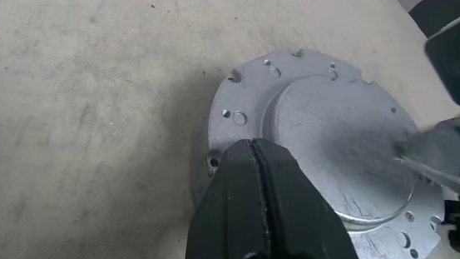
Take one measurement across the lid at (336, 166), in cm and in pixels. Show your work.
Real size ≈ 9.3 cm
Opposite edges: (212, 103), (440, 220)
Apparent size = sqrt((440 - 212)^2 + (220 - 103)^2) = 256 px
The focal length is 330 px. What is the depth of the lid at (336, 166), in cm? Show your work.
Distance from the camera = focal length * real size / apparent size = 330 * 9.3 / 256 = 12.0 cm
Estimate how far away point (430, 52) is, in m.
0.133
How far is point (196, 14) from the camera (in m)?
0.165
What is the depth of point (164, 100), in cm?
12.1
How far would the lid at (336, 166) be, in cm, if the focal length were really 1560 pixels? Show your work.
Distance from the camera = focal length * real size / apparent size = 1560 * 9.3 / 256 = 56.7 cm
